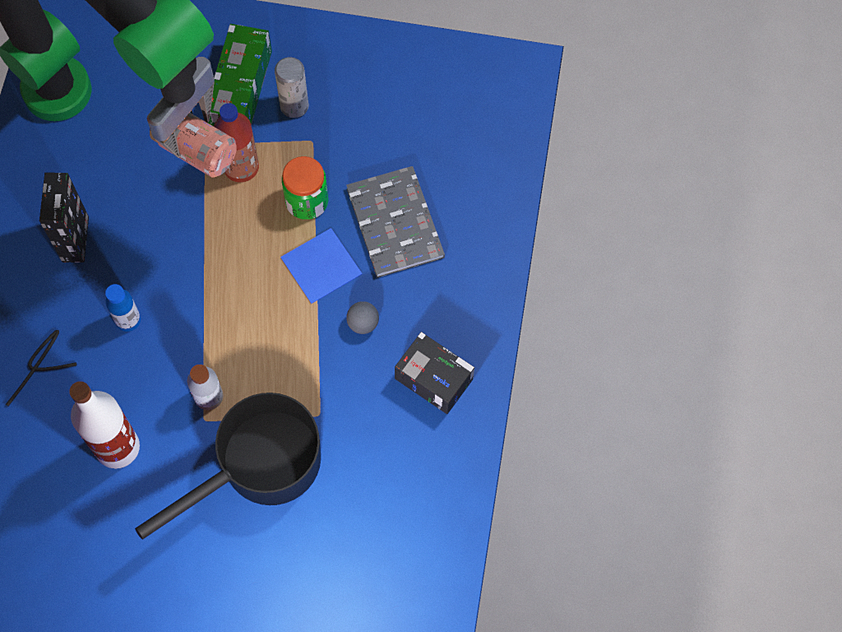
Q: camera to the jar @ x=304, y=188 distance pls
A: 2.47m
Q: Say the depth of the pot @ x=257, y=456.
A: 2.40m
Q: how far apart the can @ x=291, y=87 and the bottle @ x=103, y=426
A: 0.72m
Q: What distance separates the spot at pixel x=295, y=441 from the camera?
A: 2.41m
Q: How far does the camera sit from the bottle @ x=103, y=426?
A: 2.21m
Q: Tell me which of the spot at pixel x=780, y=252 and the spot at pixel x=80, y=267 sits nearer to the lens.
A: The spot at pixel x=80, y=267
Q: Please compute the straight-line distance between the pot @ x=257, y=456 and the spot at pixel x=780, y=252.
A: 1.58m
